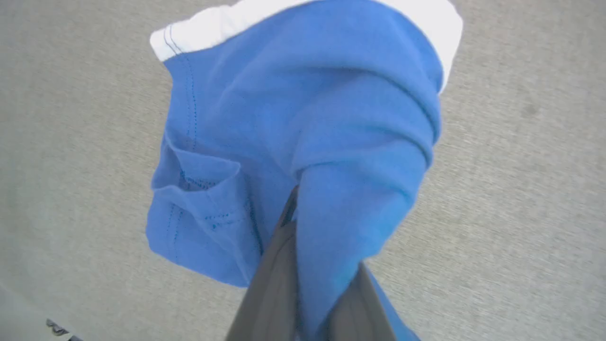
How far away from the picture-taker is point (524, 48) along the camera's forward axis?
0.14 m

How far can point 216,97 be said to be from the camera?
12.9 cm

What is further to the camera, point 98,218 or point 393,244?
point 98,218

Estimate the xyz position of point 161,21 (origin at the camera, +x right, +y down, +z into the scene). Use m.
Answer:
(-0.109, -0.115, 0.175)

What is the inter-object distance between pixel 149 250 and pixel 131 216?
30 millimetres

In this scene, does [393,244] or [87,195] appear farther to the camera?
[87,195]

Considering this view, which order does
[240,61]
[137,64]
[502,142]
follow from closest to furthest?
[240,61], [502,142], [137,64]

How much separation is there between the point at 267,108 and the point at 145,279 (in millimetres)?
173

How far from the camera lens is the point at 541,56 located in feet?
0.47

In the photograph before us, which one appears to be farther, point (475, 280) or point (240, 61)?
point (475, 280)

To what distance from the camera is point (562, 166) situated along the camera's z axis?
14.0 cm

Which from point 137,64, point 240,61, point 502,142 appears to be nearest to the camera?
point 240,61

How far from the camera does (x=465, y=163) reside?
14.7 centimetres

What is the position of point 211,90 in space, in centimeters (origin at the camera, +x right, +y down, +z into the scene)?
(-5.1, -4.4, 13.0)

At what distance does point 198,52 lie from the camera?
0.14 m

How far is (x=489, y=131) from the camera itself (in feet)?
0.48

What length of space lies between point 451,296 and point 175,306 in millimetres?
199

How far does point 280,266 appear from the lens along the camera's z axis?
65 mm

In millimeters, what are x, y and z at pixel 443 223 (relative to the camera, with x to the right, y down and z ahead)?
(90, 34, 148)

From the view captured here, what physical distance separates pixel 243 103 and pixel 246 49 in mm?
28

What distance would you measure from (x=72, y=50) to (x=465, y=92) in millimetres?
305

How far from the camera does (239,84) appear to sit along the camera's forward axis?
114 millimetres

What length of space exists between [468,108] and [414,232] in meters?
0.09
